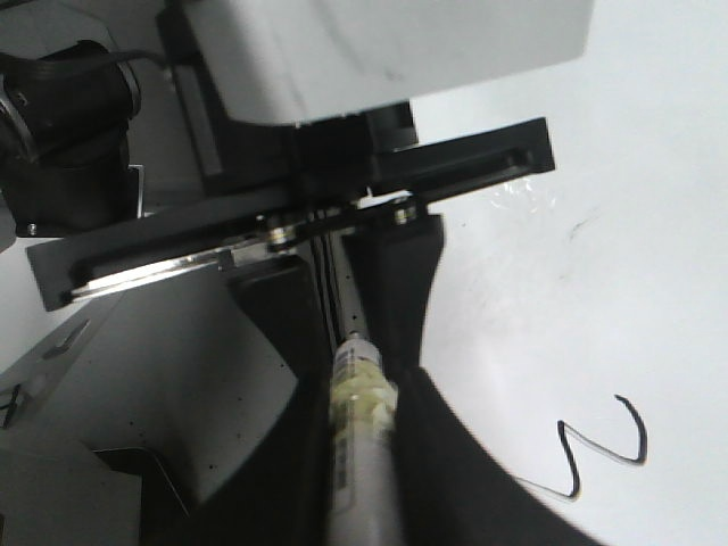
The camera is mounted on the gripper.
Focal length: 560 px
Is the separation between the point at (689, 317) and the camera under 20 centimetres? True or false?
false
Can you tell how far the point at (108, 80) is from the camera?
35 centimetres
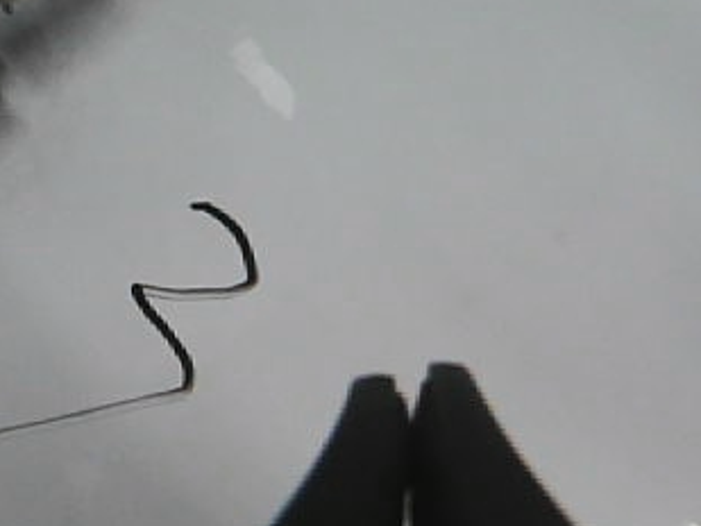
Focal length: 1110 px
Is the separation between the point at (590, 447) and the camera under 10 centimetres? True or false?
false
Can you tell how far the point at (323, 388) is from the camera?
32 centimetres
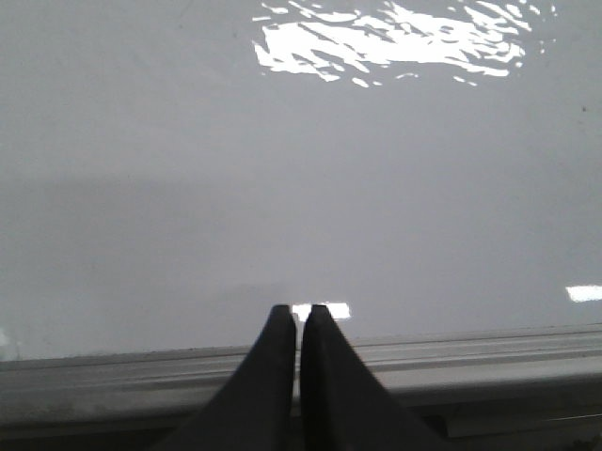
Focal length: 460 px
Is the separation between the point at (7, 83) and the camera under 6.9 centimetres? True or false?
false
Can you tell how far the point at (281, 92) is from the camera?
18 centimetres
